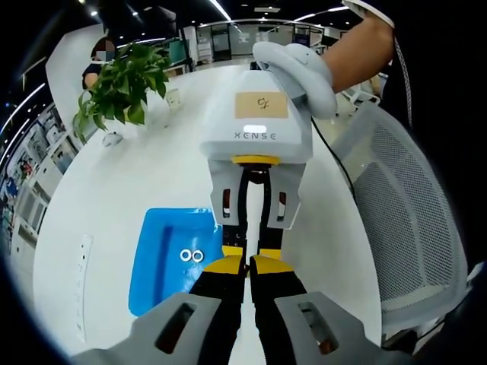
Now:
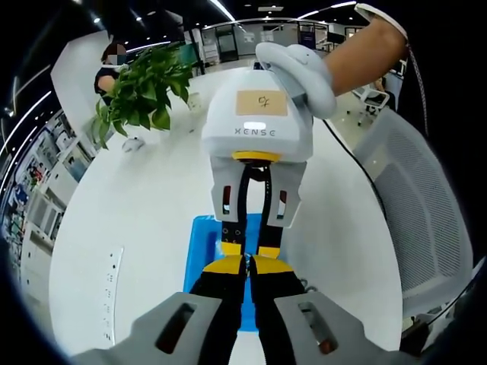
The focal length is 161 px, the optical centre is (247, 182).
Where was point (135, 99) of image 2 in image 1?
[114, 93]
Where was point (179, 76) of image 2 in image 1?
[155, 71]
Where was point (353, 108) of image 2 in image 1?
[343, 111]
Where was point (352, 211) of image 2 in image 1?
[323, 212]
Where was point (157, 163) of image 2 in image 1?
[130, 158]
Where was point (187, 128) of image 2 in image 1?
[163, 124]
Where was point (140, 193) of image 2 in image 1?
[112, 187]
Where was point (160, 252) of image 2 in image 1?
[122, 245]
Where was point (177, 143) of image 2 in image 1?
[152, 138]
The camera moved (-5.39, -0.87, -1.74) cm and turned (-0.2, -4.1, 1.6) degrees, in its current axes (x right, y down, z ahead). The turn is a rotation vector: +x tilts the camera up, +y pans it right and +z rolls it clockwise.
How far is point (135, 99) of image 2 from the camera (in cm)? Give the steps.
Match in image 1: (114, 93)
Lens distortion: too large to triangulate
Depth by eye ≈ 33.0 cm
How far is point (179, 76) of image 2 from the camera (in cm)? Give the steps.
Match in image 1: (155, 71)
Lens distortion: too large to triangulate
Depth by eye ≈ 36.8 cm
